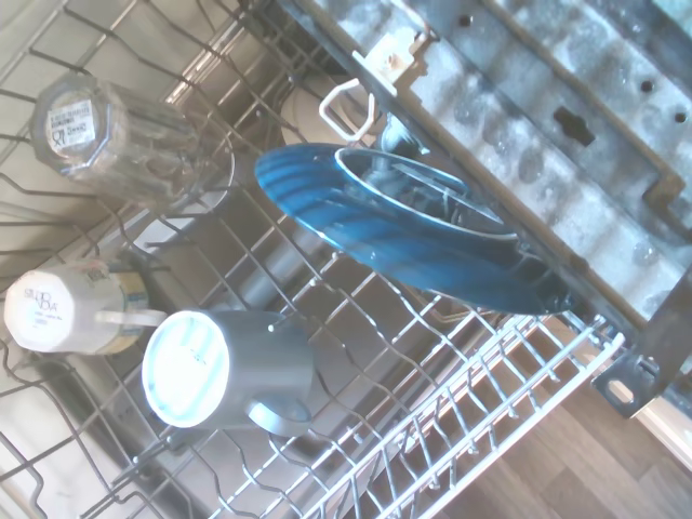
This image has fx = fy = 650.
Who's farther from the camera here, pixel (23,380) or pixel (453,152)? pixel (23,380)
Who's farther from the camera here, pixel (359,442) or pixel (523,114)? pixel (359,442)
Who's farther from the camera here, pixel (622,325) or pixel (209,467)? pixel (209,467)
